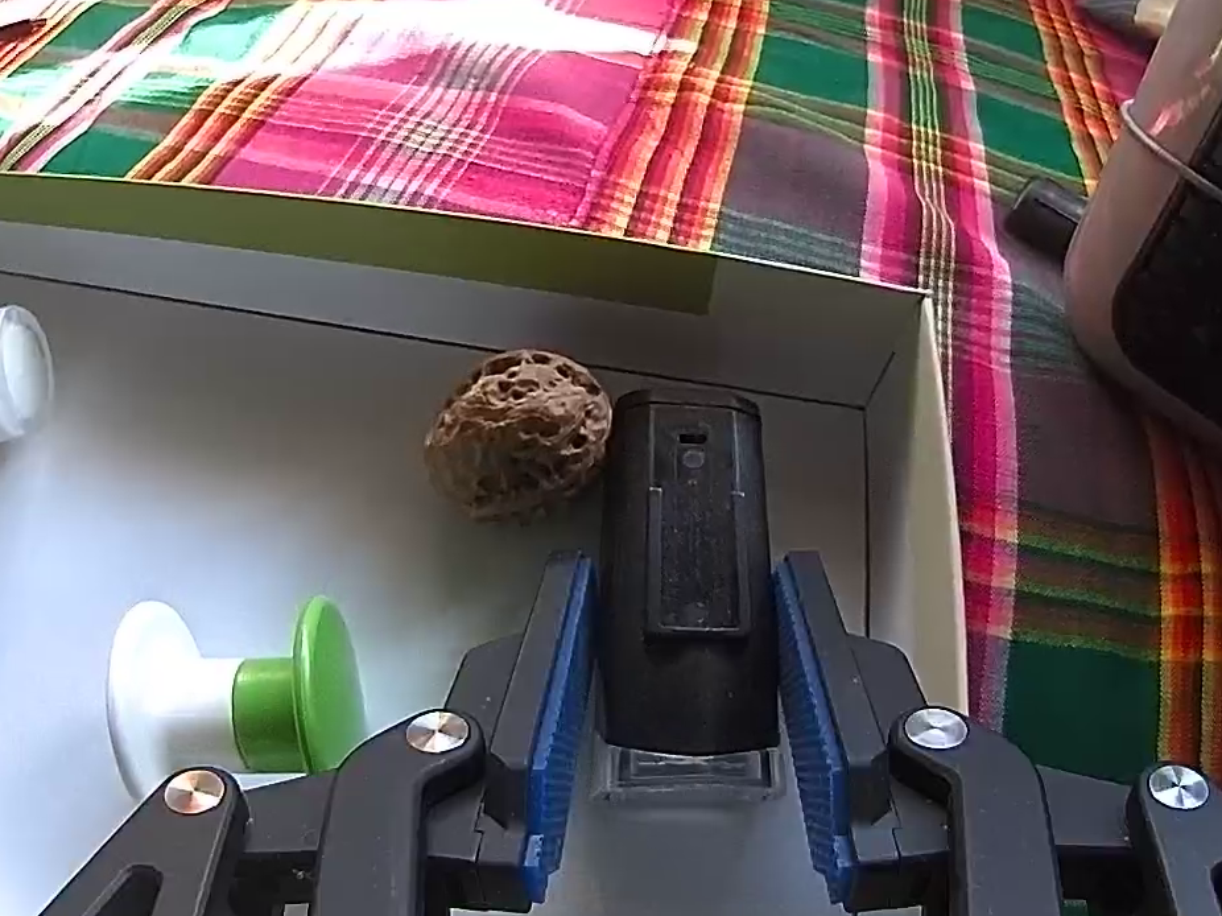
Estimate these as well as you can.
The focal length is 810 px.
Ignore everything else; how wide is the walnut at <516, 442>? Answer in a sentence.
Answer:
From the image, the width of the walnut at <516, 442> is estimated at 2.9 cm.
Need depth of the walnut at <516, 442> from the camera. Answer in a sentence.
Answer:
The camera is separated from the walnut at <516, 442> by 11.9 cm.
